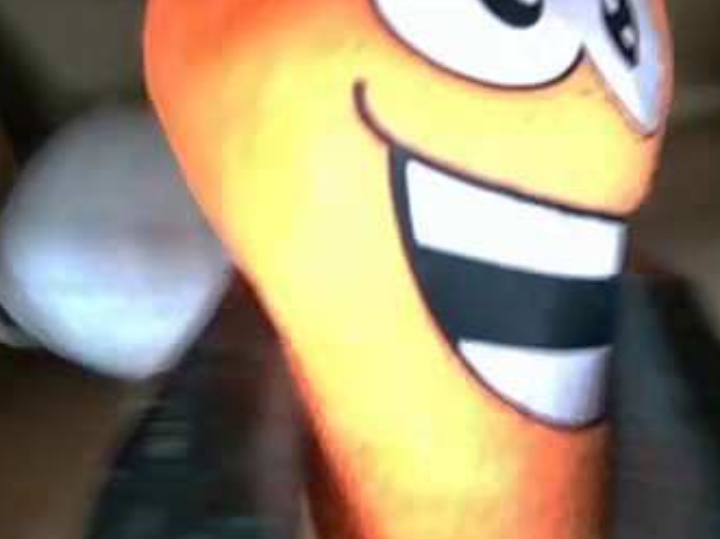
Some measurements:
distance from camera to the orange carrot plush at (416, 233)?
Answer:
around 6.7 centimetres
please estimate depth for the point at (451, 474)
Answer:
around 7.3 centimetres
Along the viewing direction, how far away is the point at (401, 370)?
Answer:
around 7.0 centimetres
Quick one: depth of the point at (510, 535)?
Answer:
around 7.5 centimetres
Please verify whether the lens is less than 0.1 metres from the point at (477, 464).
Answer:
yep
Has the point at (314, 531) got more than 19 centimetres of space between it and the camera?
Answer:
nope
